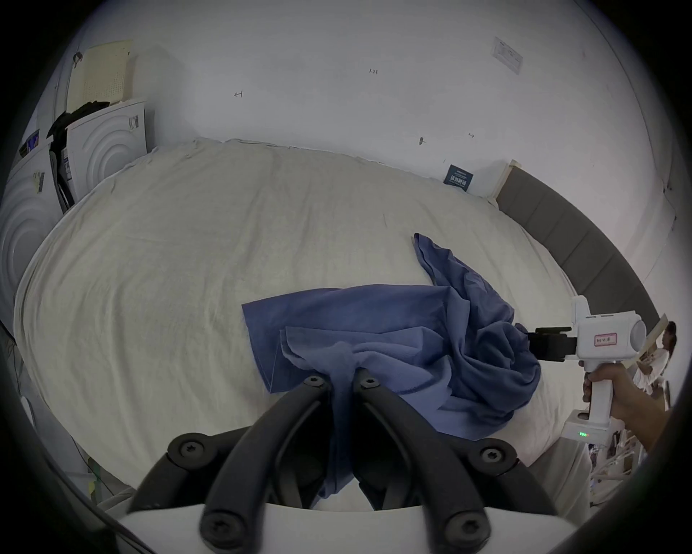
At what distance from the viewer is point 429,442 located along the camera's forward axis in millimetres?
47

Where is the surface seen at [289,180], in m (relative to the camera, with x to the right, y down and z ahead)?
(-0.145, -0.246, 0.471)

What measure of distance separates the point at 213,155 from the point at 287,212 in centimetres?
53.3

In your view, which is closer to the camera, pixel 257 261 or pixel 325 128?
pixel 257 261

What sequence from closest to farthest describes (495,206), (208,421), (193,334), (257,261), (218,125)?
(208,421), (193,334), (257,261), (218,125), (495,206)

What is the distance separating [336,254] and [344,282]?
5.8 centimetres

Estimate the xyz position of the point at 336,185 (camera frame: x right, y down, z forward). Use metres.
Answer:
(-0.027, -0.249, 0.515)

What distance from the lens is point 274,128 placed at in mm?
829

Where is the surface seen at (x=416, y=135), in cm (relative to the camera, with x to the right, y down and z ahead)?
(36.6, -74.8, 87.4)

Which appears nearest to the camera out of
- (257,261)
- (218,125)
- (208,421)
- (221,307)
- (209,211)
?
(208,421)

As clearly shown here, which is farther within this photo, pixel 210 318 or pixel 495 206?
pixel 495 206

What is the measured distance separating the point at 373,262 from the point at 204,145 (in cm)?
97.5

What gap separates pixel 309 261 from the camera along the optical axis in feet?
0.963

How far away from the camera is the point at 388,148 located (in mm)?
934

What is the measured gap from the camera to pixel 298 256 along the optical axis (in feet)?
0.968

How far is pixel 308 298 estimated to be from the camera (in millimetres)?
221

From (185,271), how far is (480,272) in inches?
21.76

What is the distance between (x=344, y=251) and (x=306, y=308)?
0.141 meters

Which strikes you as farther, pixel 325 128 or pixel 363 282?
pixel 325 128

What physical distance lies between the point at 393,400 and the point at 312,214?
1.183ft

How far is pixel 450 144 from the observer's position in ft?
2.914

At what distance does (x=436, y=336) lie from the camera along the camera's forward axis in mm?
220

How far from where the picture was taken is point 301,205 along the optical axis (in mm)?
393
